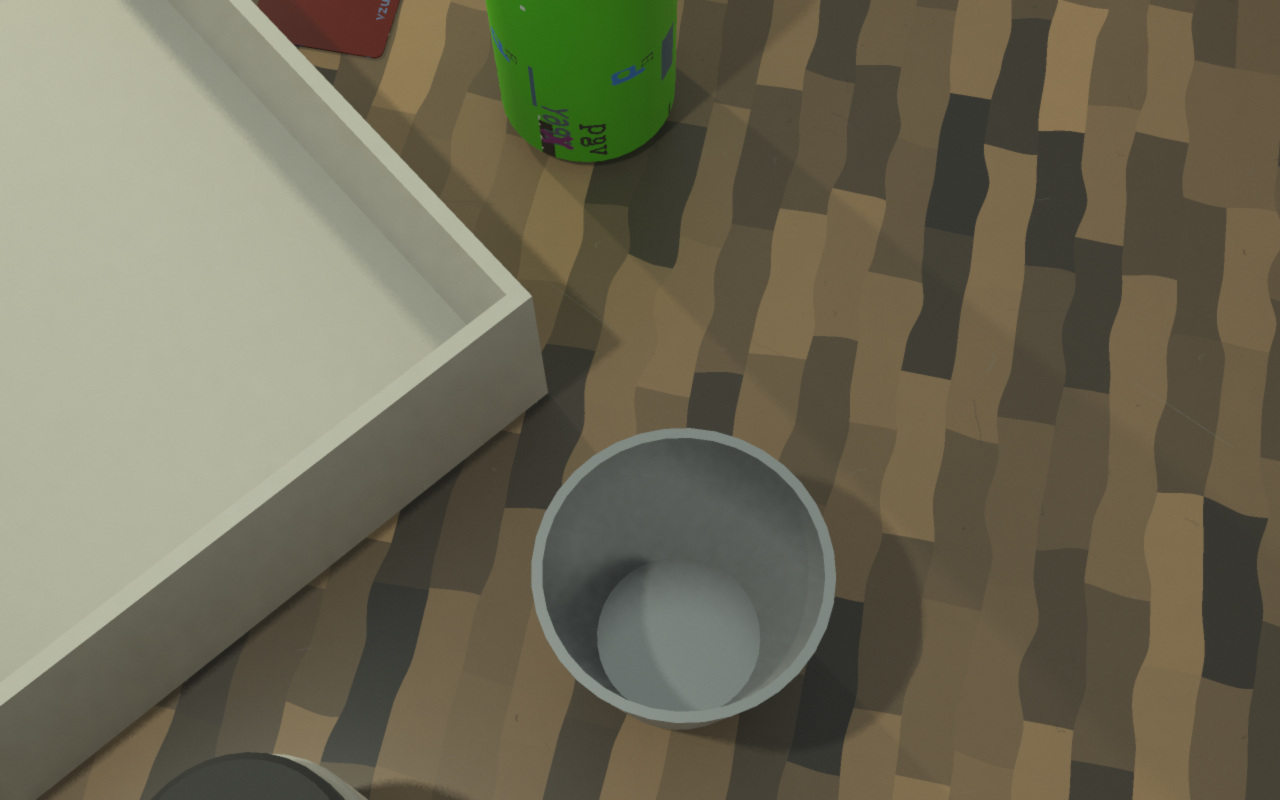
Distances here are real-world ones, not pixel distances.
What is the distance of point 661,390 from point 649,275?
0.045 metres

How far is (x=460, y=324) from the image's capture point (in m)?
0.525

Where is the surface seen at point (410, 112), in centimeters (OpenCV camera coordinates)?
(-8.7, -10.9, 56.2)

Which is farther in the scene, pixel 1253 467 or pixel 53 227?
pixel 53 227

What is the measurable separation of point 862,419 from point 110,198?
28.5cm

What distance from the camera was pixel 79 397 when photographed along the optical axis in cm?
51.5

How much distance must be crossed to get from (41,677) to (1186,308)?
393mm

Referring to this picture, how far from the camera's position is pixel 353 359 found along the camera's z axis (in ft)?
1.705

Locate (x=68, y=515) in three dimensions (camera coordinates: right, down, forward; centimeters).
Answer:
(-19.2, 3.9, 49.8)

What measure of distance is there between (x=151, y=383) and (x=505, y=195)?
14.2 cm

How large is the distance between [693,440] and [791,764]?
0.116 metres

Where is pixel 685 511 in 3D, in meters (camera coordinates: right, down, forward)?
(0.014, 0.035, 0.462)

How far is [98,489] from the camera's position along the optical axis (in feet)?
1.646

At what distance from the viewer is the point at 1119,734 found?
0.471 metres

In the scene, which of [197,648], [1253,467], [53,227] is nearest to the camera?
[197,648]

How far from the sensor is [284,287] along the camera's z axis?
53.1cm

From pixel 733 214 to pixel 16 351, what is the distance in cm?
25.9

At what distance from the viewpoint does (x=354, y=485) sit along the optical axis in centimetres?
45.9

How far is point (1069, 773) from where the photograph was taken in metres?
0.467

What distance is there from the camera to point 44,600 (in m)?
0.487

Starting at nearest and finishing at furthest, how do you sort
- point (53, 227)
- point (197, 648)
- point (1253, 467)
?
1. point (197, 648)
2. point (1253, 467)
3. point (53, 227)
